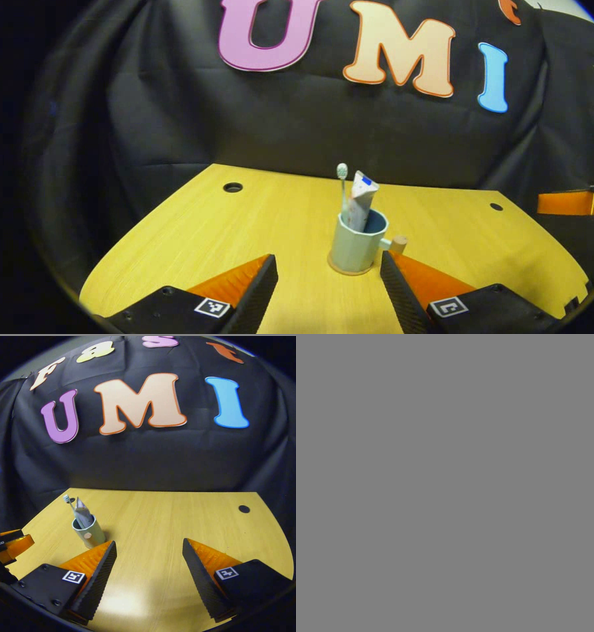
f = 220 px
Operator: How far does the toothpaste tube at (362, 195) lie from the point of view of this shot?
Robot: 25.8 cm
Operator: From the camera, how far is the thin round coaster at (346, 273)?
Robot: 29.5 cm
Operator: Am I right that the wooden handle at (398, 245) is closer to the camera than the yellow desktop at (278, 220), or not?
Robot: yes
